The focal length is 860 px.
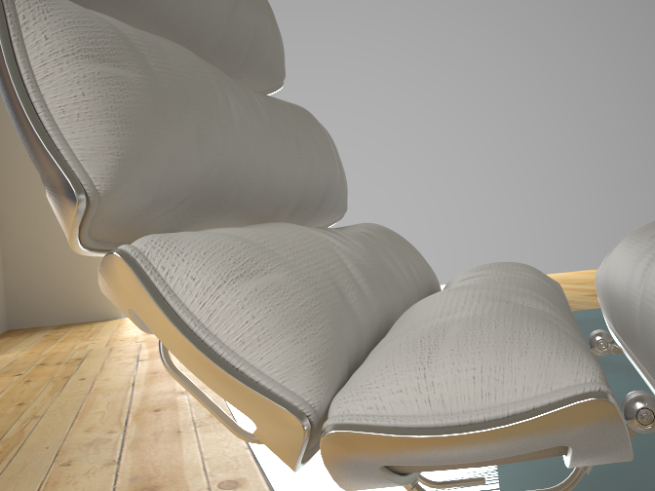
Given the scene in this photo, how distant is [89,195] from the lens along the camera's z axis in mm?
392

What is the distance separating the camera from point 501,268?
2.39ft

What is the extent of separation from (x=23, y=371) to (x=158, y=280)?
310 centimetres

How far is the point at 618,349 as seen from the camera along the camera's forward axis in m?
0.75

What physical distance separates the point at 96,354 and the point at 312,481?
246 centimetres

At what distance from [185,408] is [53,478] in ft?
2.02

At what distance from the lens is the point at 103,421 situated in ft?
6.84

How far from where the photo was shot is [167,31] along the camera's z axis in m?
0.66

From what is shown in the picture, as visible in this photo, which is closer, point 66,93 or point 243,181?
point 66,93

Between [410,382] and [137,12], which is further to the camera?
[137,12]

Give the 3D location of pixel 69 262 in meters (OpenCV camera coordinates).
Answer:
(-1.73, 0.11, 5.77)

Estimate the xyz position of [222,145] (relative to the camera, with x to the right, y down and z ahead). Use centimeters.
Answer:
(-6, -6, 51)

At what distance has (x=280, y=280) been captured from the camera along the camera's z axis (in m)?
0.41

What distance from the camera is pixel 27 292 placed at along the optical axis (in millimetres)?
5712

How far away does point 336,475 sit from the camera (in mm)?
387

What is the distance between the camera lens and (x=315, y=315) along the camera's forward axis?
1.33 feet

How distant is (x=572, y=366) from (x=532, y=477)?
1022 mm

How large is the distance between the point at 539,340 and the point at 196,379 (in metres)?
2.36

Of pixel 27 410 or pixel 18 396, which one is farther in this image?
pixel 18 396

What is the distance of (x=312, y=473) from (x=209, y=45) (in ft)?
2.96

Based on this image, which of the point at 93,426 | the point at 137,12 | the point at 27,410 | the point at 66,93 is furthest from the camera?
the point at 27,410

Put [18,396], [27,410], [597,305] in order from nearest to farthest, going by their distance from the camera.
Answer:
[27,410], [18,396], [597,305]

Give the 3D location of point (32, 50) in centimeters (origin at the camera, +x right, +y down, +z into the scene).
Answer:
(-14, -9, 40)
